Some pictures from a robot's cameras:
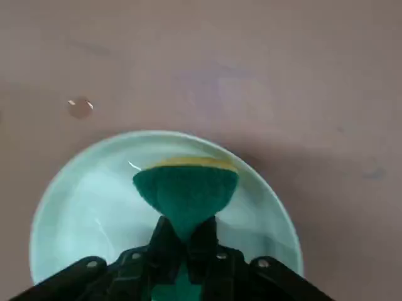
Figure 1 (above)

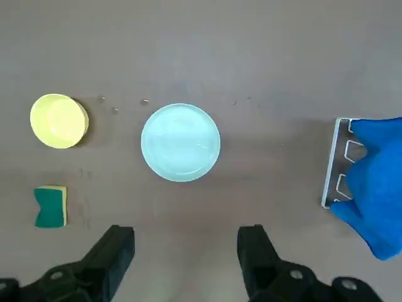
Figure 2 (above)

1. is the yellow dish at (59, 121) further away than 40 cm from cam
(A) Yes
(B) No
A
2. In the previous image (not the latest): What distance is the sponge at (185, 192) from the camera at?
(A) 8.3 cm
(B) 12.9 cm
B
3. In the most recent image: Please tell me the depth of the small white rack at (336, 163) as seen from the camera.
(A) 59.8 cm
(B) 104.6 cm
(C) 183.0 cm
A
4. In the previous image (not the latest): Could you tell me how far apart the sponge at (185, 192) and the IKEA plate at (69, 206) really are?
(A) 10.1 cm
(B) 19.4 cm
A
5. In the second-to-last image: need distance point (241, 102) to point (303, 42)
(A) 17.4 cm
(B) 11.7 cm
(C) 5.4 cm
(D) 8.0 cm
C
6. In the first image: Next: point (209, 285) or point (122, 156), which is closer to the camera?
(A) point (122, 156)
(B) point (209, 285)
B
